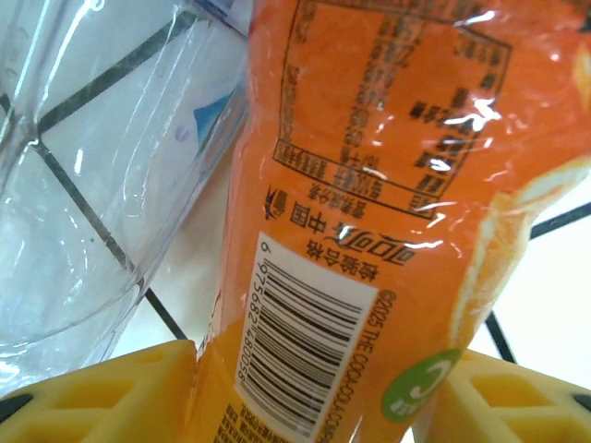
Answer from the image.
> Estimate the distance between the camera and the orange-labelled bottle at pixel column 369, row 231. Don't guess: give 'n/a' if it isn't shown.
2.1 in
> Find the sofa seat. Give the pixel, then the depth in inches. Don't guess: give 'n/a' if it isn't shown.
n/a
